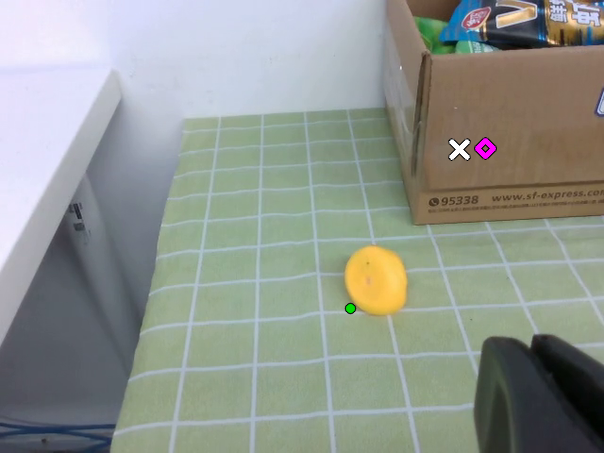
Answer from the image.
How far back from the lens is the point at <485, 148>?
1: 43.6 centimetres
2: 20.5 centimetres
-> 1: 43.6 centimetres
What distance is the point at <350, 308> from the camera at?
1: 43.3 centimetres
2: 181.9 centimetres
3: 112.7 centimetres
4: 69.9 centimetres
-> 1: 43.3 centimetres
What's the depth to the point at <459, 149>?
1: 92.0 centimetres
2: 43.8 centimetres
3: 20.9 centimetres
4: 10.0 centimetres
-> 2: 43.8 centimetres
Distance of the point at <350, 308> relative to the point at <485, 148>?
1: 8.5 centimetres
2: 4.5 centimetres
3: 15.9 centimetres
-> 3: 15.9 centimetres
